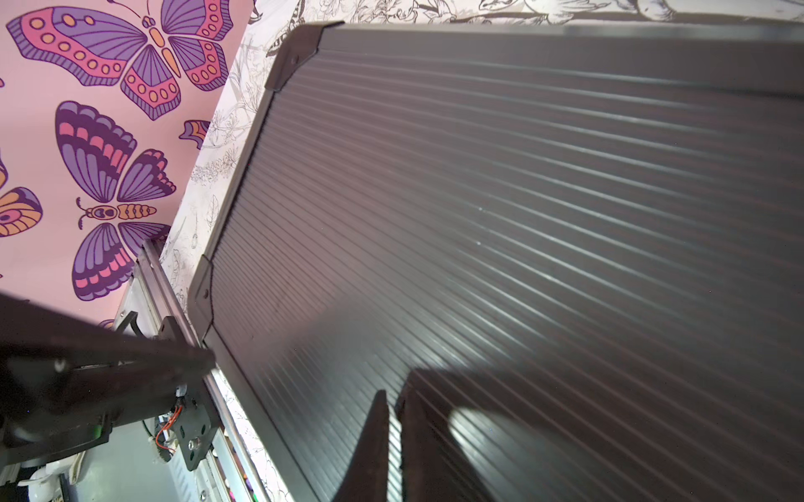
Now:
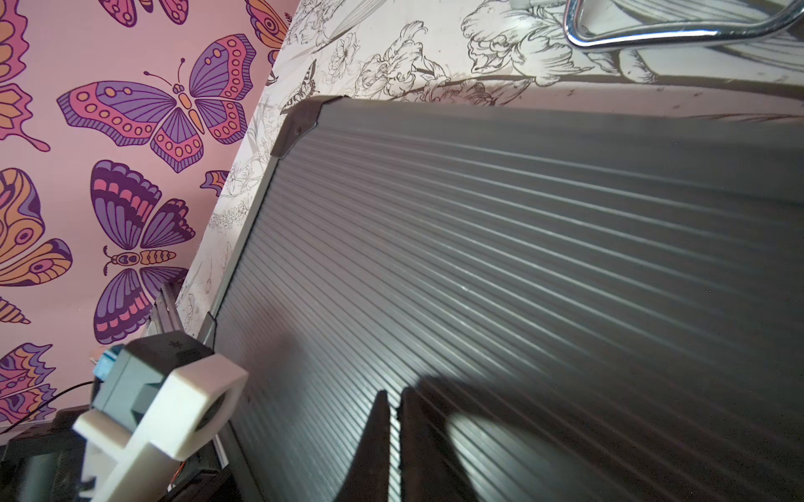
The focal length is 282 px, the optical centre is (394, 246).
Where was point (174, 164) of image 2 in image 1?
[149, 110]
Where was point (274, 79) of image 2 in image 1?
[258, 17]
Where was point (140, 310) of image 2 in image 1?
[122, 267]
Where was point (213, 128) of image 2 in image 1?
[190, 71]
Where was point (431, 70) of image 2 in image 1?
[435, 7]
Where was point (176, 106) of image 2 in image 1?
[147, 42]
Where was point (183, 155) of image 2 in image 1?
[158, 100]
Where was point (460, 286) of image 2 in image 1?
[478, 209]
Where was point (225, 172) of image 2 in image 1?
[206, 122]
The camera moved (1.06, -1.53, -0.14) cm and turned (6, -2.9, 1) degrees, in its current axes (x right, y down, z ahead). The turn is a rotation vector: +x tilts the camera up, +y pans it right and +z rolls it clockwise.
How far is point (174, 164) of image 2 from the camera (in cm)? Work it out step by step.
Match in image 1: (149, 110)
Lens distortion: small, but non-square pixels can throw off triangulation
Depth by eye: about 51.8 cm
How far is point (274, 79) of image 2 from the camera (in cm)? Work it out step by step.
Match in image 1: (258, 17)
Lens distortion: small, but non-square pixels can throw off triangulation
Depth by eye: about 47.3 cm
